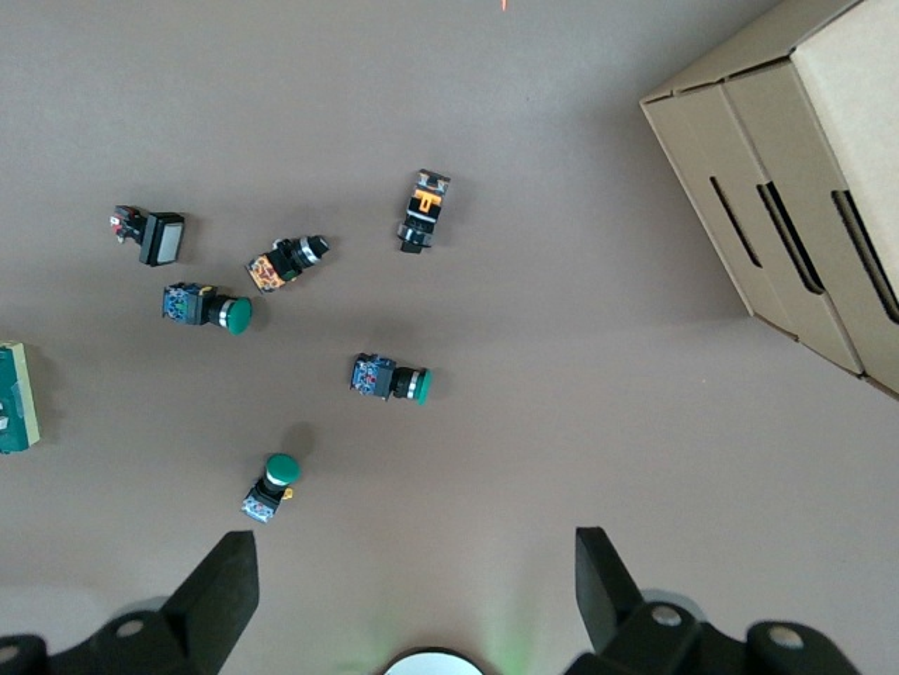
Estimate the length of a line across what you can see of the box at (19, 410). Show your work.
True size ≈ 12.0 cm
Edge pixels: (19, 343), (19, 450)
Size in pixels = 450 − 343 = 107 px
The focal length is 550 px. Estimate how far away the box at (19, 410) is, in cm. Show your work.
Depth = focal length × true size / size in pixels = 550 × 12.0 / 107 = 61.7 cm
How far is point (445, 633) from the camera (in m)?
0.698
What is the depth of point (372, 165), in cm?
51.3
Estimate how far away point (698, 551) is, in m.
0.644
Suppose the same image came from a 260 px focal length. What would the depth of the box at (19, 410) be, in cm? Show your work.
Depth = focal length × true size / size in pixels = 260 × 12.0 / 107 = 29.2 cm
